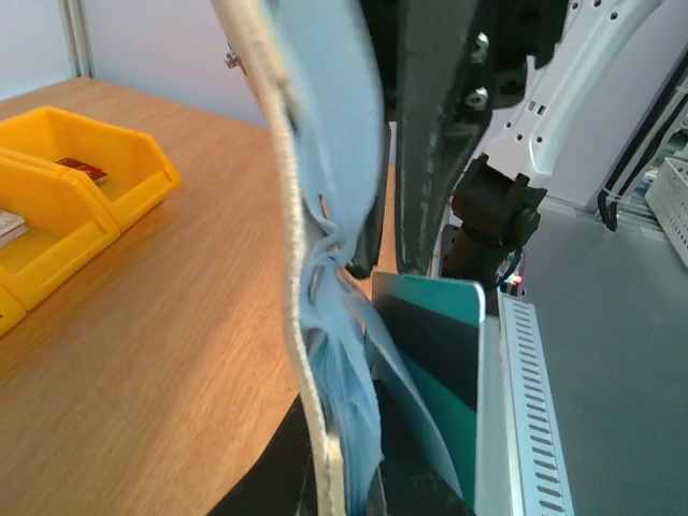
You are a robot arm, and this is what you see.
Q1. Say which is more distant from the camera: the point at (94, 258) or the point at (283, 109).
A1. point at (94, 258)

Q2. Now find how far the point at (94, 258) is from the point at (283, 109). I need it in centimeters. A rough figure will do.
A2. 45

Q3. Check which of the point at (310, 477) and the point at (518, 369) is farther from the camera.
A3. point at (518, 369)

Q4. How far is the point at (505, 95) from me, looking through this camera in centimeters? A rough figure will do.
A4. 15

